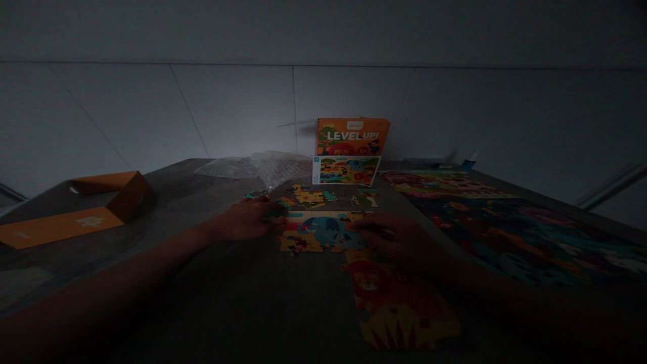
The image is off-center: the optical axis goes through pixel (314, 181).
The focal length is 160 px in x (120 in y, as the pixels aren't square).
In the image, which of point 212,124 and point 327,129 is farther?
point 212,124

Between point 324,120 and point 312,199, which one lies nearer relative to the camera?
point 312,199

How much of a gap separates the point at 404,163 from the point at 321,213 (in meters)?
0.532

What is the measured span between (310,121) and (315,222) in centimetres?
53.7

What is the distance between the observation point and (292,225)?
11.82 inches

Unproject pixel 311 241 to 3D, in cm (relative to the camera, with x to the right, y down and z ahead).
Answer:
(-0.5, 13.3, 26.2)

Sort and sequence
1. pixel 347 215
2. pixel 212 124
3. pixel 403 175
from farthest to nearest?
pixel 212 124, pixel 403 175, pixel 347 215

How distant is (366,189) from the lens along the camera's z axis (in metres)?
0.446

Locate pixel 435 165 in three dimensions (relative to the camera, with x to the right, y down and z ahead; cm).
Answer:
(49.8, -8.4, 64.7)

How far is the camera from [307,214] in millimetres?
333

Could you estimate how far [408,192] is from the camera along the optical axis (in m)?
0.436

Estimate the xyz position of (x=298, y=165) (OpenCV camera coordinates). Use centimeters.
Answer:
(-5.2, -6.4, 48.6)

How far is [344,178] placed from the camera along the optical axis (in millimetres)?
467

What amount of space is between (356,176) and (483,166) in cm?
48.9

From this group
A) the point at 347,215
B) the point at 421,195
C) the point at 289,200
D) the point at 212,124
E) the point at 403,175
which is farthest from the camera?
the point at 212,124

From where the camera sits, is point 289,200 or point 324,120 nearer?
point 289,200

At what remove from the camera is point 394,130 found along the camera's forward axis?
0.638 meters

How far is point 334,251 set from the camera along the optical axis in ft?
0.800

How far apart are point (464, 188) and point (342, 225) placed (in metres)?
0.434

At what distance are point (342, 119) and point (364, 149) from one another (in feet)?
0.426

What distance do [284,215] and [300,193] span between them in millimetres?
100

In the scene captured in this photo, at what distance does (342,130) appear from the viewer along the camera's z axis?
43.4 cm

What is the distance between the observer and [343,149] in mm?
471
